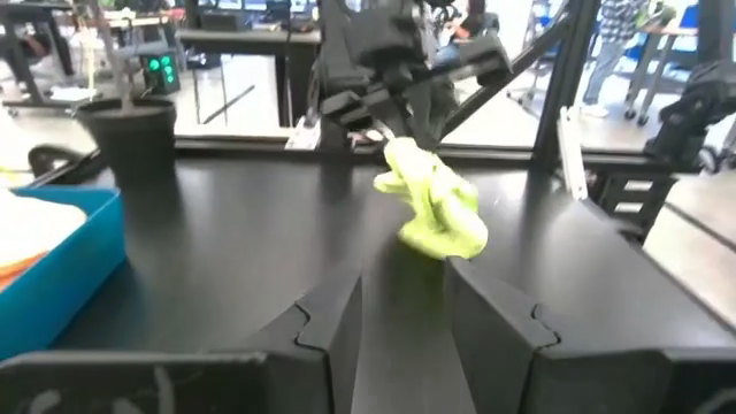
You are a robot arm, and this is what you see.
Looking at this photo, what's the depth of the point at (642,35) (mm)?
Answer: About 3550 millimeters.
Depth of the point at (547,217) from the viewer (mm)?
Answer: It's 476 millimeters away.
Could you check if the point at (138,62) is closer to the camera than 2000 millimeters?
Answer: no
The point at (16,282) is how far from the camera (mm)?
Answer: I'd estimate 234 millimeters.
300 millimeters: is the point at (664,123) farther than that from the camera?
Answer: yes
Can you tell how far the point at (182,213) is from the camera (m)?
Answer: 0.456 meters from the camera.
